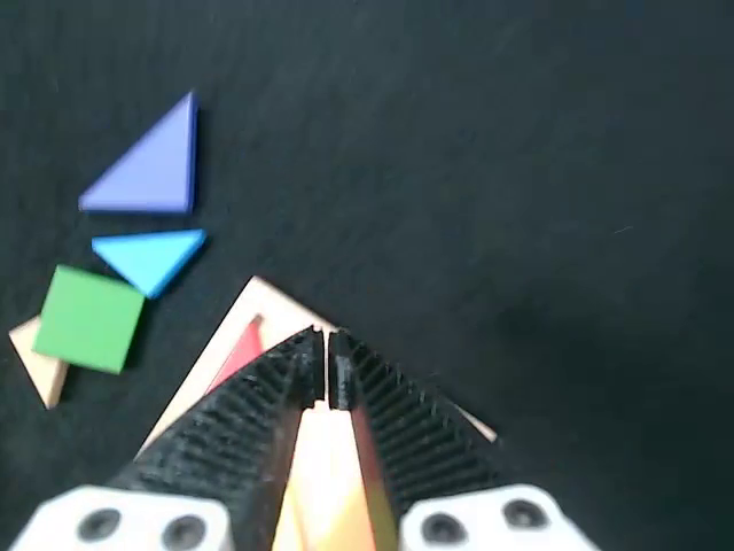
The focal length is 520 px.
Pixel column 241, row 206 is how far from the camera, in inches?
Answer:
9.6 inches
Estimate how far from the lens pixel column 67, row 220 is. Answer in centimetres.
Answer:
24.4 centimetres
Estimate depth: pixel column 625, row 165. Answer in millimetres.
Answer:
238 millimetres
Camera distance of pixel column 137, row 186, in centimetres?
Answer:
23.8 centimetres
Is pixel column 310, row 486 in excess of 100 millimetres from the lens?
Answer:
yes
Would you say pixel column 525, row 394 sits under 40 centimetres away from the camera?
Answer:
yes
